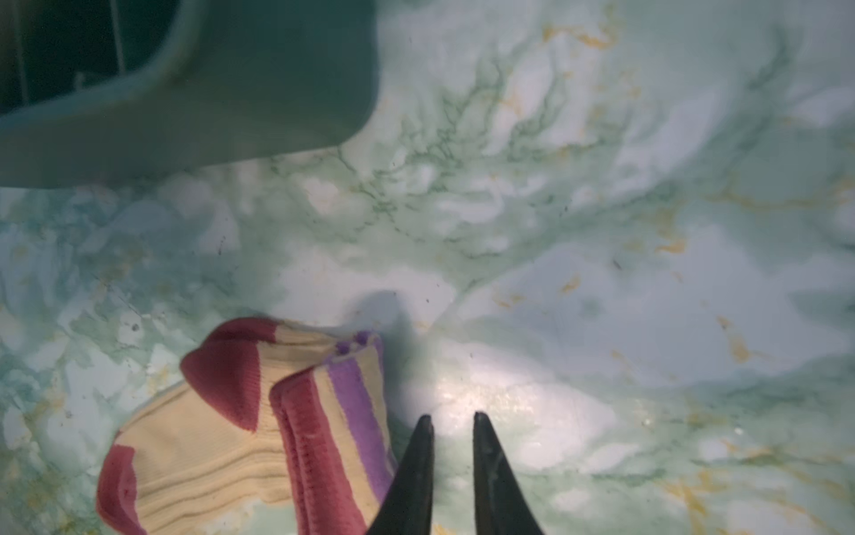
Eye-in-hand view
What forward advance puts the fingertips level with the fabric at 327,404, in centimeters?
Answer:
2.1cm from the fingertips.
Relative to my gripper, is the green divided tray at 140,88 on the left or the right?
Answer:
The answer is left.
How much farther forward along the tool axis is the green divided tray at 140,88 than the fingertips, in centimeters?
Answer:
2.0cm or so.
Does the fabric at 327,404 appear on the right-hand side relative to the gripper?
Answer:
no
